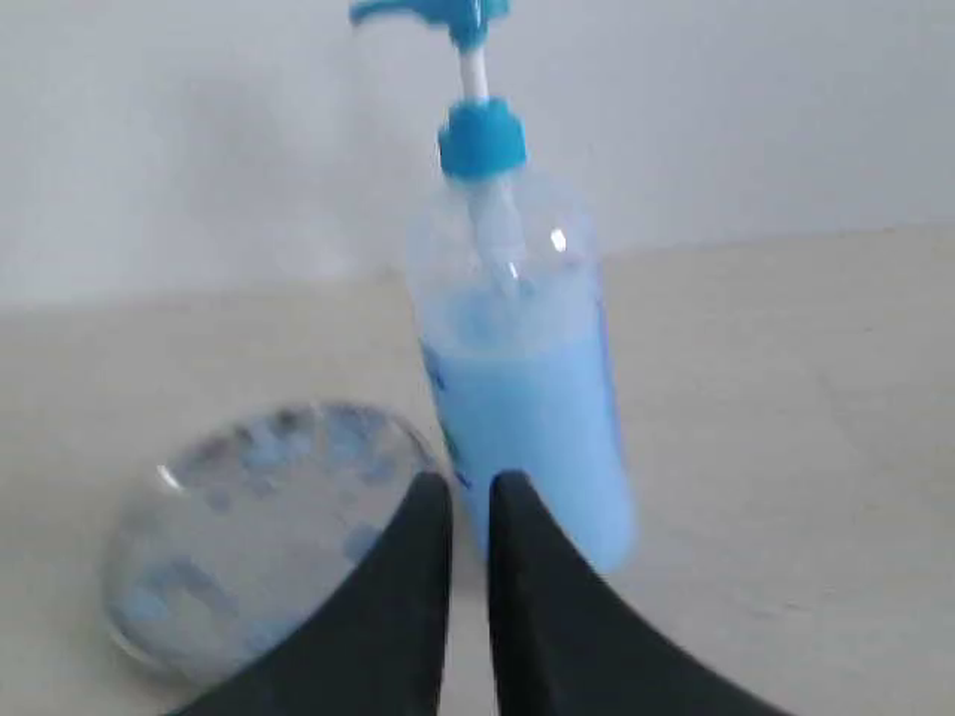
The left-right offset of the bottle at pixel (x=505, y=290) with respect to the end effector is 15 mm right.
In the pointing direction, the distance still to close between the jaws and the bottle at pixel (x=505, y=290) is 192 mm.
